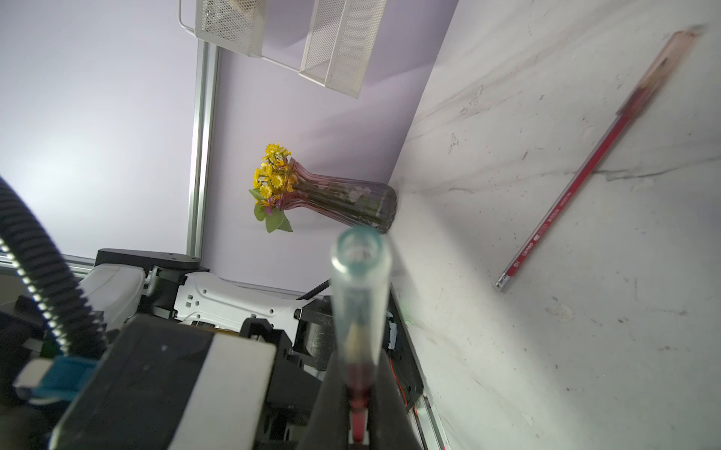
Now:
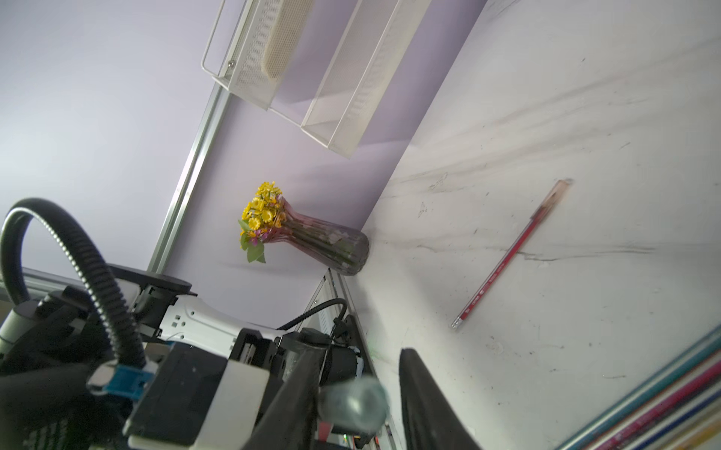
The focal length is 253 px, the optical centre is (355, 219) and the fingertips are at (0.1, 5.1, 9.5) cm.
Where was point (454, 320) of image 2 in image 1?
[499, 277]
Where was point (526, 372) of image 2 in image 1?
[613, 348]
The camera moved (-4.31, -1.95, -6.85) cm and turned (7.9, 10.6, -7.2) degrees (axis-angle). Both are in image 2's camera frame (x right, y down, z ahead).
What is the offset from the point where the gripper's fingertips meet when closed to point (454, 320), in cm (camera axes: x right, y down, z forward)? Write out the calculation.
Match in image 1: (499, 277)
Lens distortion: small
With the camera's turn undone = (499, 277) rotated by (-7.9, -10.6, 7.2) degrees = (437, 323)
Disparity in x = 437 - 454 = -17 px
Pixels from centre = 437 - 355 = 82 px
Depth = (focal length * move right - pixels from centre * move ahead) / disparity = (253 * (-4.31) - 82 * (-6.85)) / (-17) = (-1090.43 - (-561.7)) / (-17) = -528.73 / (-17) = 31.1 cm
Right of the camera ~ 12.2 cm
Down from the camera ~ 11.5 cm
Offset = (right, down, depth) - fingertips = (12.2, 11.5, 31.1) - (0.1, 5.1, 9.5) = (12.1, 6.4, 21.6) cm
Between the fingers? no
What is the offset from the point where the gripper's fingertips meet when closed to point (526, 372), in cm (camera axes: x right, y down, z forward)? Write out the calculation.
Match in image 1: (613, 348)
Lens distortion: small, but non-square pixels can throw off triangulation
Estimated depth ~ 23.8 cm
Right of the camera ~ 16.1 cm
Down from the camera ~ 13.4 cm
Offset = (right, down, depth) - fingertips = (16.1, 13.4, 23.8) - (0.1, 5.1, 9.5) = (16.0, 8.3, 14.3) cm
Between the fingers? no
